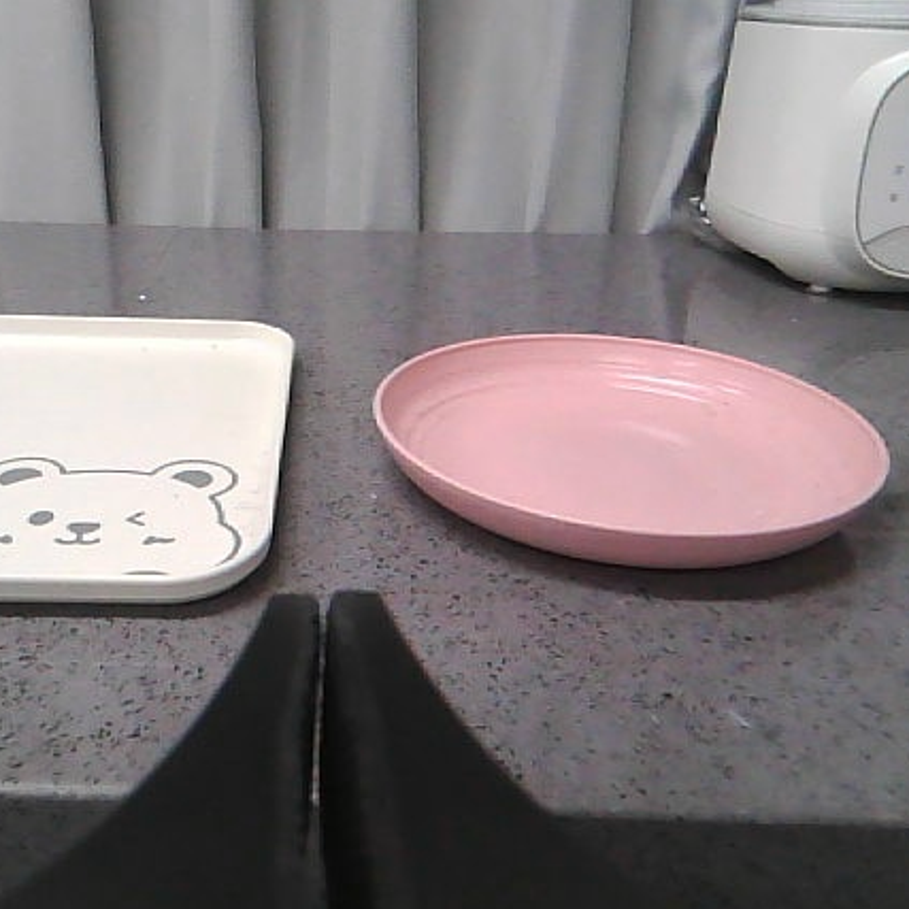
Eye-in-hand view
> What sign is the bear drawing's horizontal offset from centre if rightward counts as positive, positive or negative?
negative
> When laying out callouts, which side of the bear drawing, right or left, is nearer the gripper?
right
